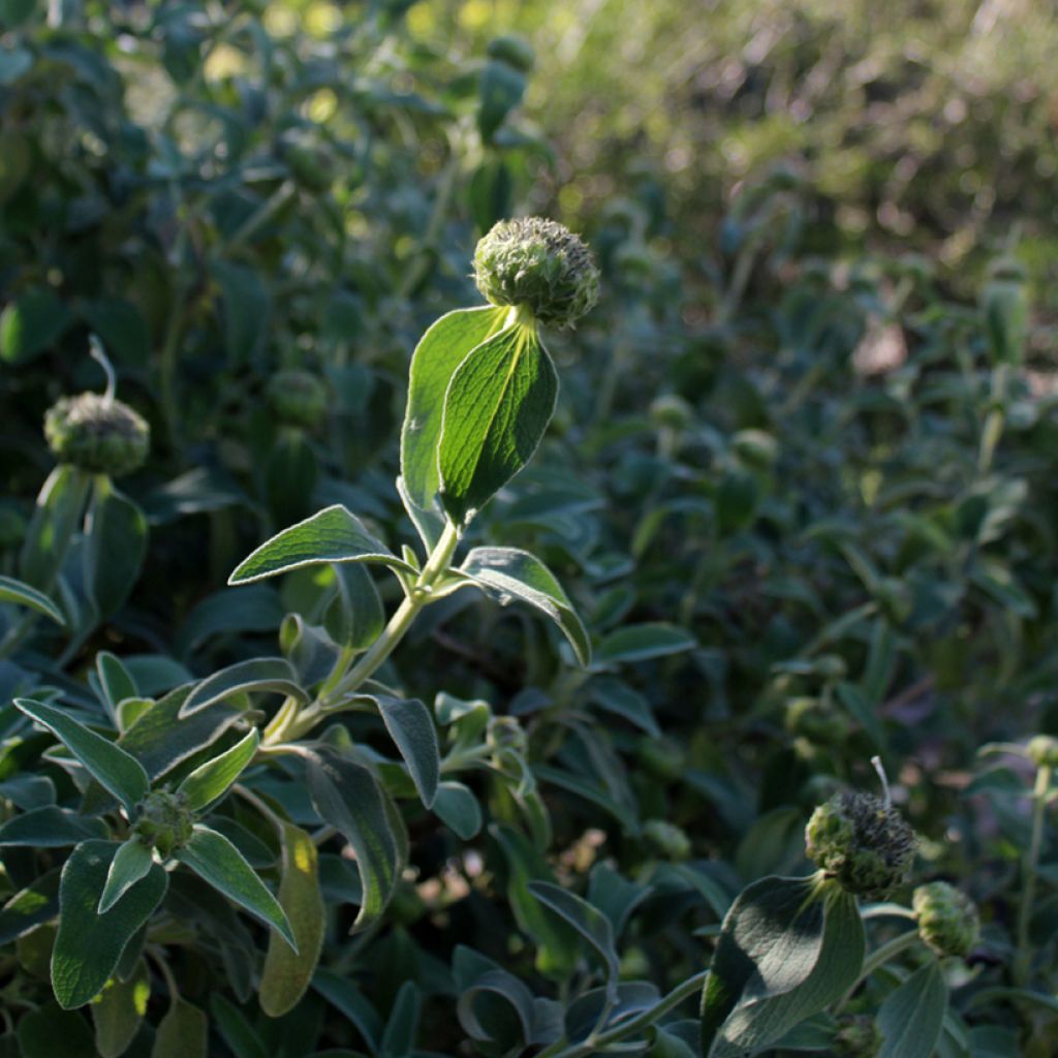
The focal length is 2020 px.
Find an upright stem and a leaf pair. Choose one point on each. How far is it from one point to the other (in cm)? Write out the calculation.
Upright stem: at (1031, 874), depth ~ 71.1 cm
Leaf pair: at (473, 409), depth ~ 49.7 cm
Difference in the image plane ~ 24.3 cm
Depth difference = 71.1 - 49.7 = 21.4 cm
Total distance = sqrt(difference in the image plane**2 + depth difference**2) = sqrt(24.3**2 + 21.4**2) = 32.4 cm
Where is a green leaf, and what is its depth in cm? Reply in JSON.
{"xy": [432, 394], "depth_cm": 52.2}
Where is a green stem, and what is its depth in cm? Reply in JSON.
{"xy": [373, 655], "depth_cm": 54.4}
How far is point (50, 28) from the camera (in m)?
0.830
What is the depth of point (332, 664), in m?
0.579
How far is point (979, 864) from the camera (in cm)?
85.7
